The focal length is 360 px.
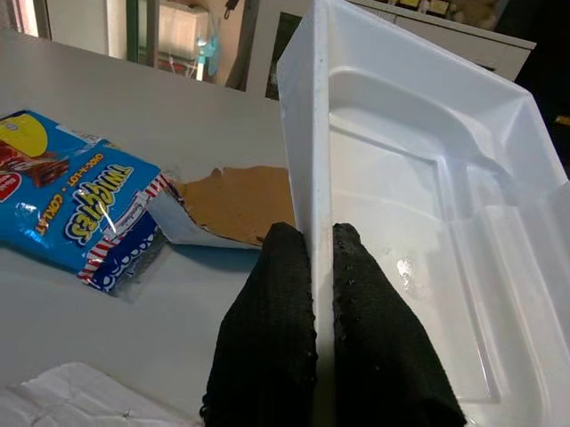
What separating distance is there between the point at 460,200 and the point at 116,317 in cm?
18.1

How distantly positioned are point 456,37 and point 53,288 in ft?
3.382

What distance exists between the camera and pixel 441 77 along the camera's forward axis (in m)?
0.142

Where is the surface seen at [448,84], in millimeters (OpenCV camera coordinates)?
(66, -50, 144)

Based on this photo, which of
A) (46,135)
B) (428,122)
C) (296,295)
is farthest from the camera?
(46,135)

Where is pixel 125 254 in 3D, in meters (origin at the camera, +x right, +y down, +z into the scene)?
(-0.094, 0.028, 0.218)

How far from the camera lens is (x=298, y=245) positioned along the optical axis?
0.076m

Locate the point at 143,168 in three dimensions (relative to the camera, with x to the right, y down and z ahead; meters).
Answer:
(-0.097, -0.028, 0.255)

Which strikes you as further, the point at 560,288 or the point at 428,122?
the point at 428,122

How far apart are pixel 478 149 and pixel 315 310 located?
129mm

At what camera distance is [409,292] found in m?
0.127

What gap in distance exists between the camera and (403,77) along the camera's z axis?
0.456ft

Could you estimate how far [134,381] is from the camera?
159mm

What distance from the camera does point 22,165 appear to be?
0.756 feet

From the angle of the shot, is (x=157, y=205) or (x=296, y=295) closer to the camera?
(x=296, y=295)

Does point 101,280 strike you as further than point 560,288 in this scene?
Yes

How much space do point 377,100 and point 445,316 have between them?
0.285ft

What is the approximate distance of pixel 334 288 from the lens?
0.068m

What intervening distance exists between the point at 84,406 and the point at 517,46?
1119mm

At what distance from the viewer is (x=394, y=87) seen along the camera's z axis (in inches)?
5.55

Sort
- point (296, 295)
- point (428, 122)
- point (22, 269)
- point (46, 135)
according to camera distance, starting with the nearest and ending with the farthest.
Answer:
point (296, 295) < point (428, 122) < point (22, 269) < point (46, 135)

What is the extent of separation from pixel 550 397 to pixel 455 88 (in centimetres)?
11.5

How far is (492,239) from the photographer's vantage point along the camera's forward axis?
14.7 centimetres
